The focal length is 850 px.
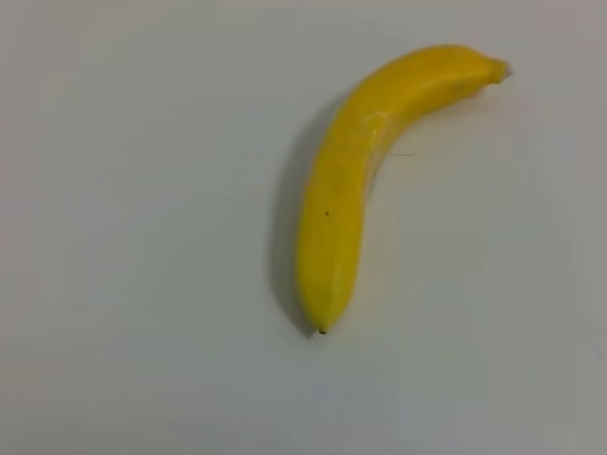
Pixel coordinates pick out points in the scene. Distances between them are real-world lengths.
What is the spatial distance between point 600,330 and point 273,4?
27.0 centimetres

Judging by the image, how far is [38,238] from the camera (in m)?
0.427

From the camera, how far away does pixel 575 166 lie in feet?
1.448

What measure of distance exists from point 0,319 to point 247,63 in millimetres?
197

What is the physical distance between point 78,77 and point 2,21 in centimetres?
7.0

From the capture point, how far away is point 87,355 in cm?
39.0

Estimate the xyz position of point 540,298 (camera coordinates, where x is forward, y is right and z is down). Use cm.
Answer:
(39.9, 11.2, 3.3)

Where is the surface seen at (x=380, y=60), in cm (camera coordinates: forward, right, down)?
(48.8, 4.4, -9.5)

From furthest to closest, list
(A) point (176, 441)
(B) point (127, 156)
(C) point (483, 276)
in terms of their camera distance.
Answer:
(B) point (127, 156)
(C) point (483, 276)
(A) point (176, 441)

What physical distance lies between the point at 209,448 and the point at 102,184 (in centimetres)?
15.6

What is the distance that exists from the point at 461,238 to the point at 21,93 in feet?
0.839

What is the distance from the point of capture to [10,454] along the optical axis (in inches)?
14.40

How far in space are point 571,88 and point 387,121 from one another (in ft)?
0.368

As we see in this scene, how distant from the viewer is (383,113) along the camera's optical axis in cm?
43.6

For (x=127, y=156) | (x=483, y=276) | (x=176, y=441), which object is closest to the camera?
(x=176, y=441)

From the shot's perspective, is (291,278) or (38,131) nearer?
(291,278)

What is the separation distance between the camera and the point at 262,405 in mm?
374

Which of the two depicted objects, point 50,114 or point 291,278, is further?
point 50,114

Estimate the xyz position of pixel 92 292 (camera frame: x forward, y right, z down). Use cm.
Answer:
(40.8, -10.1, 3.1)

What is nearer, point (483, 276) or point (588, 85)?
point (483, 276)

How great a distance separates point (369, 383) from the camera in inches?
14.88

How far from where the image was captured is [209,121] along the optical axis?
0.467m

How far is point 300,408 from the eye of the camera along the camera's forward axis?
1.222 feet
